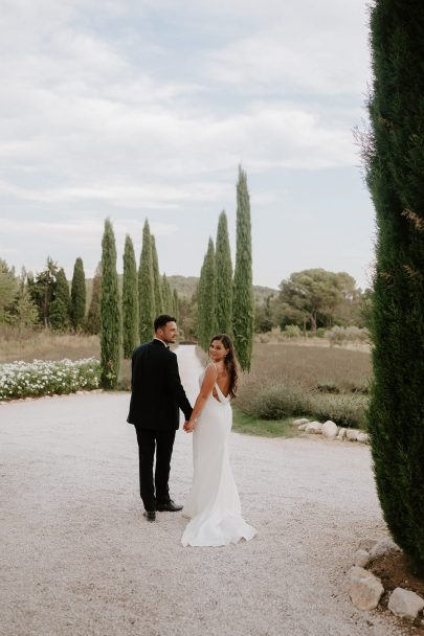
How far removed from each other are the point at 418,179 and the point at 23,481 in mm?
5723

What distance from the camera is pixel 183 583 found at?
3781 mm

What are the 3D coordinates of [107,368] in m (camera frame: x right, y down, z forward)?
(-3.65, 1.77, 18.81)

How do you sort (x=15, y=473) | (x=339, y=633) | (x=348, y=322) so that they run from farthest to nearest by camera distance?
1. (x=348, y=322)
2. (x=15, y=473)
3. (x=339, y=633)

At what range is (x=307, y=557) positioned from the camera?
427cm

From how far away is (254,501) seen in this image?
589 centimetres

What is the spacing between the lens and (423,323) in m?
3.41

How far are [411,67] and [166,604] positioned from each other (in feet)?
12.6

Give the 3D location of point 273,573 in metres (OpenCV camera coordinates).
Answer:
(0.45, 1.87, 3.94)

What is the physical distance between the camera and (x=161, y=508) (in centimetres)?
552

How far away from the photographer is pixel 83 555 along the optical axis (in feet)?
14.1

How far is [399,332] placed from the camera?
11.6ft

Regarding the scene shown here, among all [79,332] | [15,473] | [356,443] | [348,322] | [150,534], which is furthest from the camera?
[348,322]

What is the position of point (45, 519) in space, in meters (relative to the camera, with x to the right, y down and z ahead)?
(-1.63, 1.97, 5.27)

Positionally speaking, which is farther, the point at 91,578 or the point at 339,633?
the point at 91,578

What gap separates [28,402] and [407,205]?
13.1 m

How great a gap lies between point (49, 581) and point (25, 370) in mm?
12423

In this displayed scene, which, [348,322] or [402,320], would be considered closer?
[402,320]

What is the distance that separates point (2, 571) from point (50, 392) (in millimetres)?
12202

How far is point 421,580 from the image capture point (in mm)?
3670

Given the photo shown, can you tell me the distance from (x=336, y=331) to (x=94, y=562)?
1510 inches

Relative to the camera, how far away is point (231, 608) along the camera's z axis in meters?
3.43

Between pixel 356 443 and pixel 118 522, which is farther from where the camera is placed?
pixel 356 443
